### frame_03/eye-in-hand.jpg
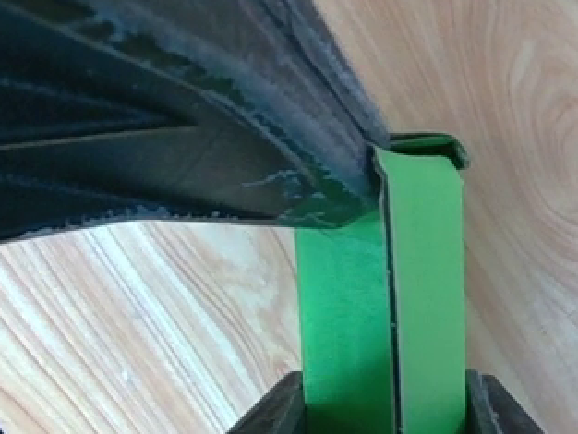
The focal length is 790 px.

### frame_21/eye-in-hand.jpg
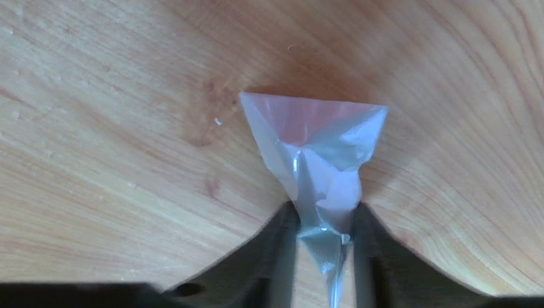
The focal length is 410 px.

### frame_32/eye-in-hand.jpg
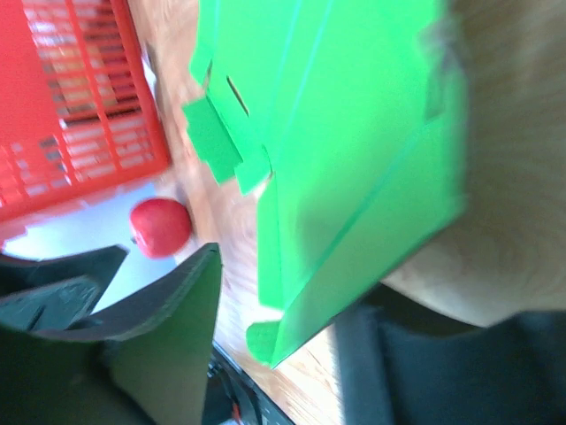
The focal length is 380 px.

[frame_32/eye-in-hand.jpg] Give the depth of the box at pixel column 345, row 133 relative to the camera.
130 millimeters
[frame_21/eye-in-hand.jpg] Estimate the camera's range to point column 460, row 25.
113 millimeters
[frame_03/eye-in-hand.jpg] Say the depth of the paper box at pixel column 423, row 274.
118 millimeters
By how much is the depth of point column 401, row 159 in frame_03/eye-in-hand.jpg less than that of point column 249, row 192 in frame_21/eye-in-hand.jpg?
35 millimeters
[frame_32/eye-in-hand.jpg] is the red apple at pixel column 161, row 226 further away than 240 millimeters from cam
yes
